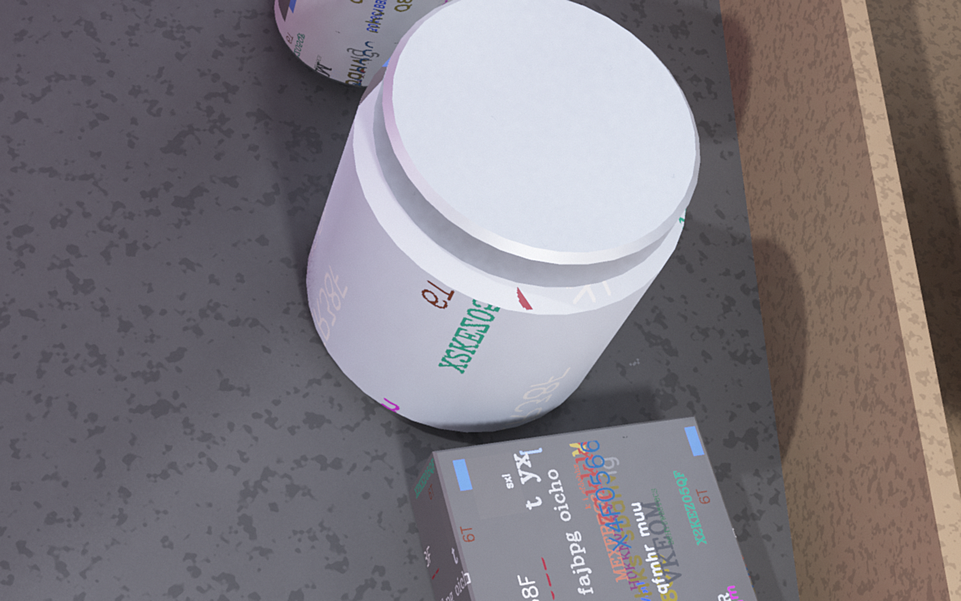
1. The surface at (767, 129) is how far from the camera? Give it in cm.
50.5
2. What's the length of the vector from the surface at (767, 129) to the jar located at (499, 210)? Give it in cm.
16.3
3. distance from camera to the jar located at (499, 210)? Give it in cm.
37.2
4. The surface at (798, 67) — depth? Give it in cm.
48.8
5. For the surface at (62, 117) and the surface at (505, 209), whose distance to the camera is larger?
surface at (62, 117)
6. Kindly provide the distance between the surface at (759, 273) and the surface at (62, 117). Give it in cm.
21.6
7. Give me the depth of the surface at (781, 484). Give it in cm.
46.7
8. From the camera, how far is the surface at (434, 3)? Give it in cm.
46.7
